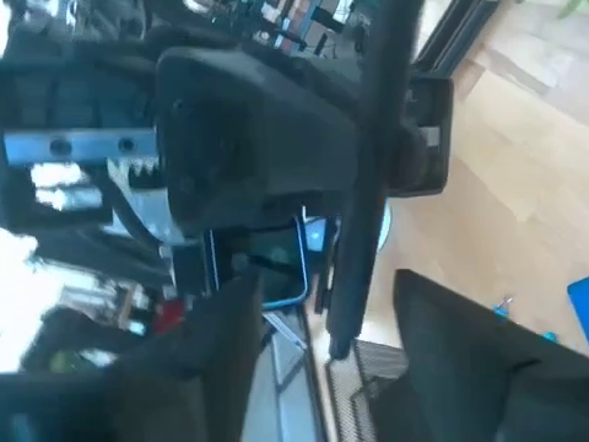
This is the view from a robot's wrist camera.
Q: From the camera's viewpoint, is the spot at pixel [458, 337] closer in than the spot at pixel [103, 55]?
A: Yes.
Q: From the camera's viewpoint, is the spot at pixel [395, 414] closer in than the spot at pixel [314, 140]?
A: No.
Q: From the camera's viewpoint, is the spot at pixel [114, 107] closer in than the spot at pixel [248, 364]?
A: No.
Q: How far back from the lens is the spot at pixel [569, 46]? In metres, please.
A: Around 0.362m.
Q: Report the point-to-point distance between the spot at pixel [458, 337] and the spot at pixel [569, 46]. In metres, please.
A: Around 0.412m.
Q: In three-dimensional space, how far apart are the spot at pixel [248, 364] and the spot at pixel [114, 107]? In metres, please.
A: Around 0.109m.
